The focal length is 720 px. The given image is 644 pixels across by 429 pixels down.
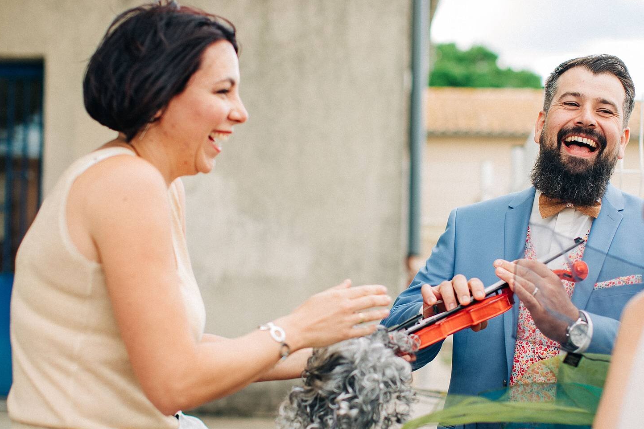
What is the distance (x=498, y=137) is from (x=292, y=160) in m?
26.3

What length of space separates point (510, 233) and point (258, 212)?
11.7 feet

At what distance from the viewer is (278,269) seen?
584 cm

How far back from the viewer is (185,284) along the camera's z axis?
182cm

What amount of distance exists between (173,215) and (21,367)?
0.51 metres

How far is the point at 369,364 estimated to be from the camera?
1776 millimetres

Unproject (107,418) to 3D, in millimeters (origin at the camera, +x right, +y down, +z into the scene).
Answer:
(-483, 464, 1657)

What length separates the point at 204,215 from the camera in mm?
5875

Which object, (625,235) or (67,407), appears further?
(625,235)

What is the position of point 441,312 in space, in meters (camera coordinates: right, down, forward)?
(0.35, 0.29, 2.10)

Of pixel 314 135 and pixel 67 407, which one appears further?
pixel 314 135

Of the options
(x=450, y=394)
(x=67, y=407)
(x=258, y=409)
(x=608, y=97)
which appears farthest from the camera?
(x=258, y=409)

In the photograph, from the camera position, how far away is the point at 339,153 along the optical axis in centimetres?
580

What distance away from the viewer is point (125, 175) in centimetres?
162

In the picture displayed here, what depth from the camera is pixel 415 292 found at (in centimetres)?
251

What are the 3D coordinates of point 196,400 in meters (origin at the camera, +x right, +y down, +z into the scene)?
(-0.27, 0.41, 1.59)

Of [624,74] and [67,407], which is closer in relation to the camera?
[67,407]

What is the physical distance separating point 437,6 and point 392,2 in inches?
198

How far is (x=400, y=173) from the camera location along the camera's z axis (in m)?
5.77

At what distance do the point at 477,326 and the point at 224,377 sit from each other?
79cm

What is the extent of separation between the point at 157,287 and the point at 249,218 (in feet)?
14.1

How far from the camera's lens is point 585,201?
7.96 feet

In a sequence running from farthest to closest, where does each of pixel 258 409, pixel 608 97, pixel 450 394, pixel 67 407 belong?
pixel 258 409 → pixel 608 97 → pixel 450 394 → pixel 67 407
